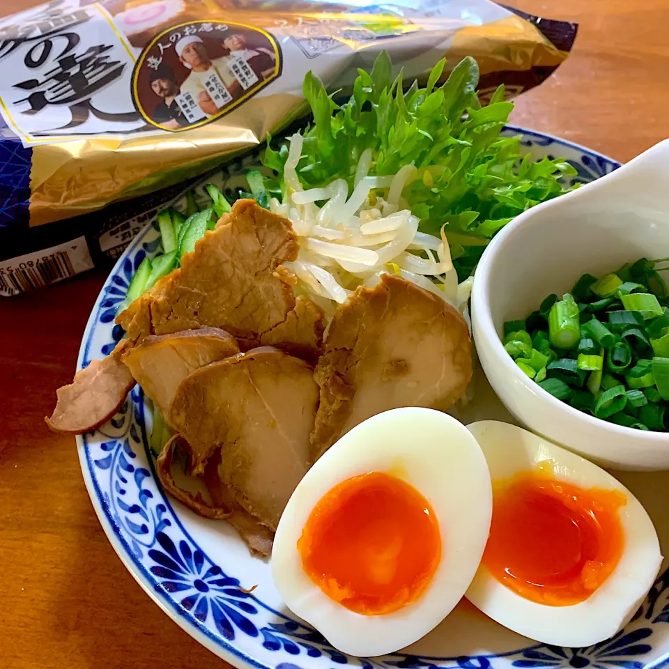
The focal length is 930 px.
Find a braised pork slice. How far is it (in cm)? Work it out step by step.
Pixel: (229, 284)
Opposite edges: (123, 326), (296, 256)
Size in the image = √((296 - 123)² + (326 - 256)²) = 187 px
True size ≈ 4.8 cm
Distance from the camera = focal length × true size / size in the image = 930 × 4.8 / 187 = 23.9 cm
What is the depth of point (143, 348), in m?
0.23
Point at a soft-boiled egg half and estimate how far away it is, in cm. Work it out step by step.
Pixel: (385, 530)
Opposite edges: (324, 635), (451, 417)
Size in the image = √((451 - 324)² + (635 - 417)²) = 252 px
True size ≈ 5.9 cm
Distance from the camera = focal length × true size / size in the image = 930 × 5.9 / 252 = 21.8 cm
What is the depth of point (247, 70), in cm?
29.6
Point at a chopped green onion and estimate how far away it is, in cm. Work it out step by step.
Pixel: (564, 323)
Opposite edges: (564, 348), (565, 293)
Size in the image = √((565 - 564)² + (348 - 293)²) = 55 px
True size ≈ 1.4 cm
Distance from the camera = focal length × true size / size in the image = 930 × 1.4 / 55 = 23.7 cm
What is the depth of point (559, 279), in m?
0.26
